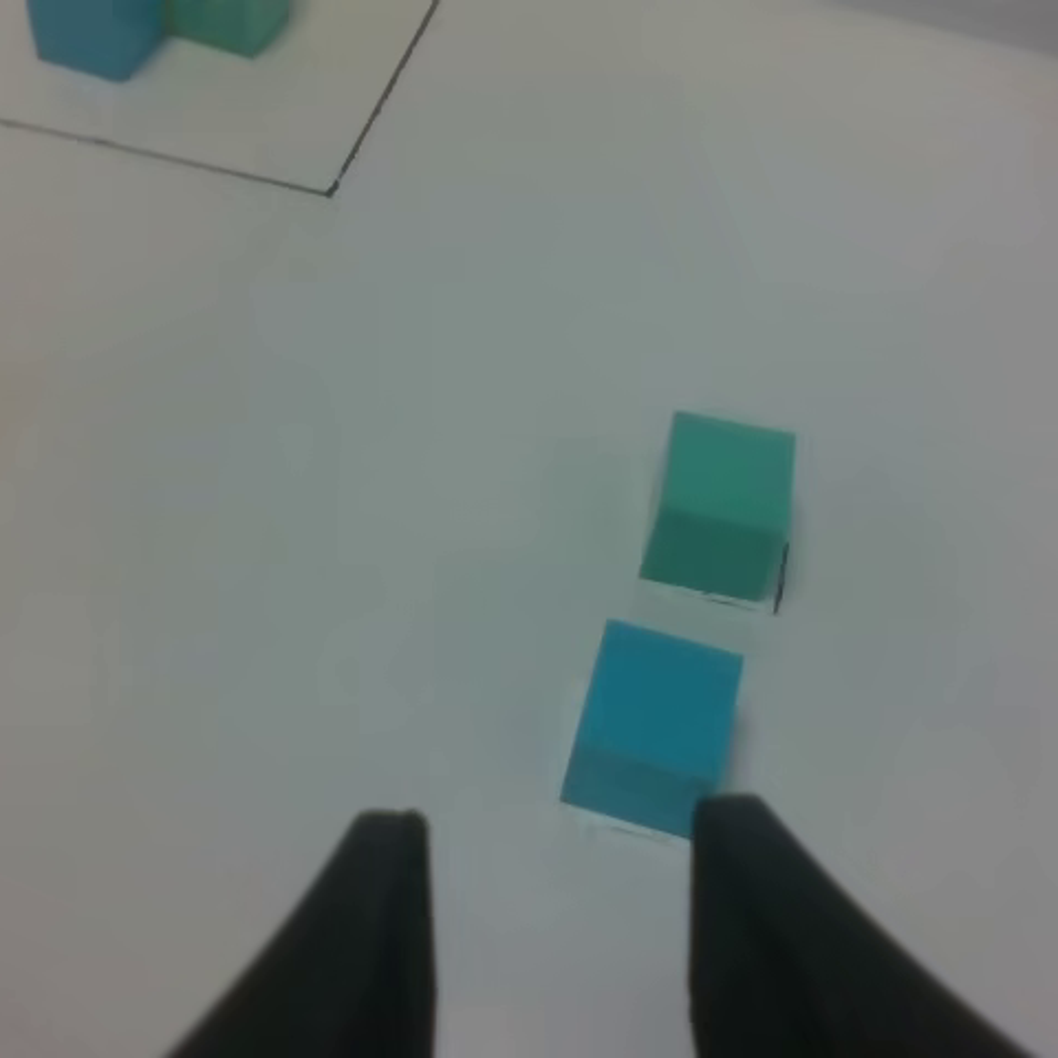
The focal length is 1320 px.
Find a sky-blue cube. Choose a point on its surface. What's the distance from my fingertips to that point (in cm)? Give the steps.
Where the fingertips would meet: at (547, 878), depth ≈ 12.0 cm
Sky-blue cube: at (655, 724), depth ≈ 35.5 cm
Forward = object depth - fingertip depth = 35.5 - 12.0 = 23.5 cm
Right of the fingertips ≈ 3.8 cm
Down from the fingertips ≈ 1.9 cm
Straight-line distance = sqrt(forward^2 + right^2 + down^2) = sqrt(23.5^2 + 3.8^2 + 1.9^2) = 23.9 cm
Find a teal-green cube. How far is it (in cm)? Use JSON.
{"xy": [721, 505], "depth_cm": 40.5}
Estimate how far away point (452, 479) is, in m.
0.448
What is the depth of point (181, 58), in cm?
59.1
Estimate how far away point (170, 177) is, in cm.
53.8
